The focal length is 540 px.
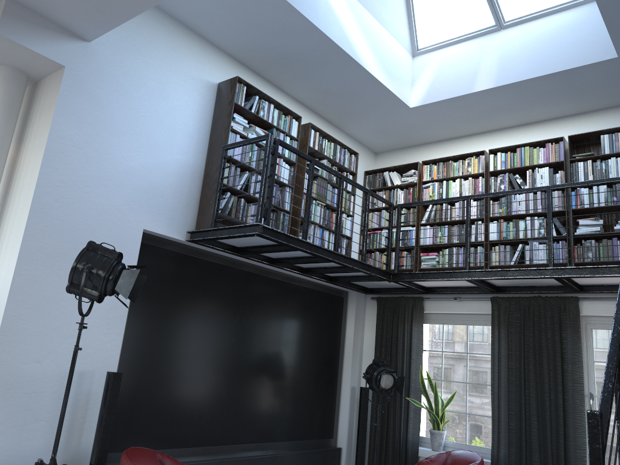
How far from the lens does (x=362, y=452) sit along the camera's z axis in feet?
21.6

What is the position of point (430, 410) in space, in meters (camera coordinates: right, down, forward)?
(1.42, 2.35, 6.32)

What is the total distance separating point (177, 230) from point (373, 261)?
10.0ft

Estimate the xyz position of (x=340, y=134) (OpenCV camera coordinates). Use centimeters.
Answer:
(42, -104, 730)

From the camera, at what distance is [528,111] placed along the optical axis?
249 inches

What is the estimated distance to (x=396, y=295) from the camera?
280 inches

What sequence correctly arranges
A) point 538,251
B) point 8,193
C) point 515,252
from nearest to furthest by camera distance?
point 8,193, point 538,251, point 515,252

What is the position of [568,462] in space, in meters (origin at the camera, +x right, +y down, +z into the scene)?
(2.57, 2.50, 5.32)

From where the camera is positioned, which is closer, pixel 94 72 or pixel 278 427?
pixel 94 72

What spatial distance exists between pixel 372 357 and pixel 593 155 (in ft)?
11.9

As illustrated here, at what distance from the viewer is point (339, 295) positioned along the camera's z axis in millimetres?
7092

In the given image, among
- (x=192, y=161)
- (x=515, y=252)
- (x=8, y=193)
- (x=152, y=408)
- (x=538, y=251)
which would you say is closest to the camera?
(x=8, y=193)

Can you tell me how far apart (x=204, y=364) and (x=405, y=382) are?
8.58 feet

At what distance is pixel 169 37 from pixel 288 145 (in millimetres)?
1586

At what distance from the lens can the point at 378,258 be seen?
7.14 metres

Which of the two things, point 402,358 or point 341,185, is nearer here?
point 341,185

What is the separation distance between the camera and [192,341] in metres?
5.16

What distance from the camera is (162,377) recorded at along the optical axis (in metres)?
4.86

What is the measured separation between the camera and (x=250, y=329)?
227 inches

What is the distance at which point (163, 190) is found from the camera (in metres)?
4.93

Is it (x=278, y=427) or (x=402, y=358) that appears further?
(x=402, y=358)

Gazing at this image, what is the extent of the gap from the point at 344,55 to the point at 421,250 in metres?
2.69

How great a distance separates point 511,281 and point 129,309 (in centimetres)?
395
